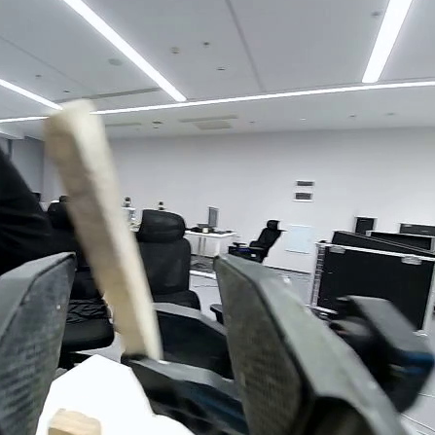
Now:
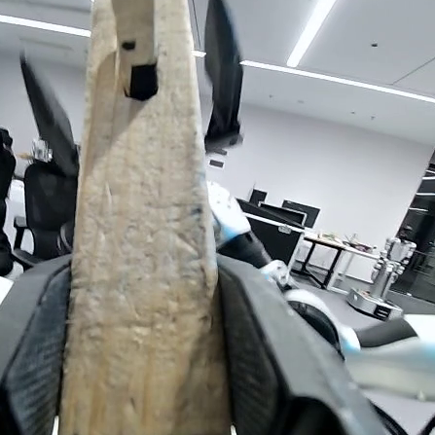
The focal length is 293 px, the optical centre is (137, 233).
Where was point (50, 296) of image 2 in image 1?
on the gripper
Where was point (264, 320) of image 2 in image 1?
on the gripper
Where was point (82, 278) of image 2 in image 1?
moved
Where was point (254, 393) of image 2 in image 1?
on the gripper
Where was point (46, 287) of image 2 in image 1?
on the gripper
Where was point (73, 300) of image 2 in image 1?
moved
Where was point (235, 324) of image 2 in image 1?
on the gripper
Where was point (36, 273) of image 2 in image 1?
on the gripper
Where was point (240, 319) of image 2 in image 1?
on the gripper
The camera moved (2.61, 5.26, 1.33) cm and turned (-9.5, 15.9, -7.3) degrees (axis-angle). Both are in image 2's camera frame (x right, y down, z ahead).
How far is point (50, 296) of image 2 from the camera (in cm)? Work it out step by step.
Match in image 1: it moves with the camera, so can't triangulate
Depth by eye ≈ 6.9 cm
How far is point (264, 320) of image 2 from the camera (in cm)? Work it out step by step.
Match in image 1: it moves with the camera, so can't triangulate
Depth by eye ≈ 6.2 cm
